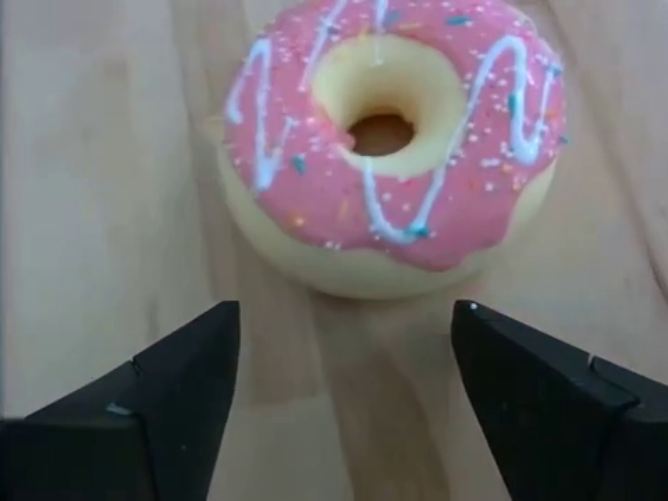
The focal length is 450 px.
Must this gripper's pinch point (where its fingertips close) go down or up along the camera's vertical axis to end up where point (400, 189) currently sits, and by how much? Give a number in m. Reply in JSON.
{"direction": "up", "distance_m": 0.030}

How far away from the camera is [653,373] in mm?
104

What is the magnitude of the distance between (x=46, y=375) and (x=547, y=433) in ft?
0.42

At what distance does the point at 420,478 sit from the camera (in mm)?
106

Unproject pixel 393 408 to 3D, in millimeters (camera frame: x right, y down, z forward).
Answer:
(14, 38, 111)

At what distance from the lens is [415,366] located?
113 millimetres

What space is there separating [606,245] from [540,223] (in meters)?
0.02

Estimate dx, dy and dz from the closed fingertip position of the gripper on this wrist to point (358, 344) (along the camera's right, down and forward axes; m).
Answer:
(0.001, 0.006, 0.006)

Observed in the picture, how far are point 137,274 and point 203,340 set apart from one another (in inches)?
2.40

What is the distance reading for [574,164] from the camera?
0.12 metres

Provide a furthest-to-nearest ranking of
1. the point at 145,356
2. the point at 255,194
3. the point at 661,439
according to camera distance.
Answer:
the point at 255,194, the point at 145,356, the point at 661,439

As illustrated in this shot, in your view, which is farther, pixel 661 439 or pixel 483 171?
pixel 483 171

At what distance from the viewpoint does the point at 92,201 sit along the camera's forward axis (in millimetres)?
140

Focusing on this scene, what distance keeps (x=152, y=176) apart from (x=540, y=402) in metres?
0.12

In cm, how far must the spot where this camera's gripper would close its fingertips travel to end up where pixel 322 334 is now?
1.3

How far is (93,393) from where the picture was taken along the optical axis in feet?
0.20

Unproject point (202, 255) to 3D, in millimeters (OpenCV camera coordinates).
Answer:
(-38, 1, 129)

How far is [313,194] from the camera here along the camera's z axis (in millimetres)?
94

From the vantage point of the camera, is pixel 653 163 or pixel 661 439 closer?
pixel 661 439

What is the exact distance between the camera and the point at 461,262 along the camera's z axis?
9.4 cm

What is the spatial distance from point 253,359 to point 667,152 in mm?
118

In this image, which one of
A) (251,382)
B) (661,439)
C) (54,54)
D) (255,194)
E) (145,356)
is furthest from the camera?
(54,54)

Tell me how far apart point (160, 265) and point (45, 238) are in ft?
0.14

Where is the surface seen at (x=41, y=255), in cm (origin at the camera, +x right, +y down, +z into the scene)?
(-9.2, 0.2, 13.7)

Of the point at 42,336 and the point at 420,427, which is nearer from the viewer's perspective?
the point at 420,427

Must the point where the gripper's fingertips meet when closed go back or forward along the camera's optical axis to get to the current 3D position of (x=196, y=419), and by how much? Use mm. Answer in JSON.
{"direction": "back", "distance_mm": 35}

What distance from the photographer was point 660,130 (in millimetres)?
118
